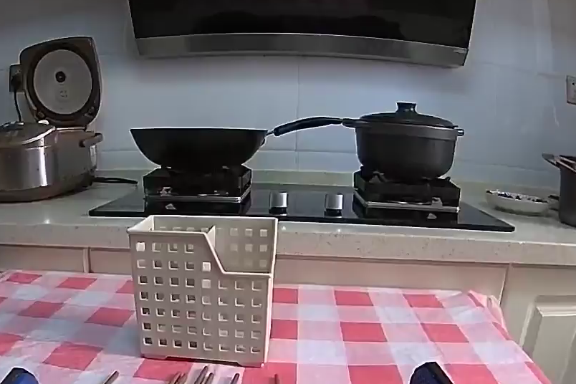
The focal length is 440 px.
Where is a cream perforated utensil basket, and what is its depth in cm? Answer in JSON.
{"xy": [203, 290], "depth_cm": 45.0}
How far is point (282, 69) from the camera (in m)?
1.180
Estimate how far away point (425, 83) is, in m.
1.127
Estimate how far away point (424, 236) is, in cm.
65.5
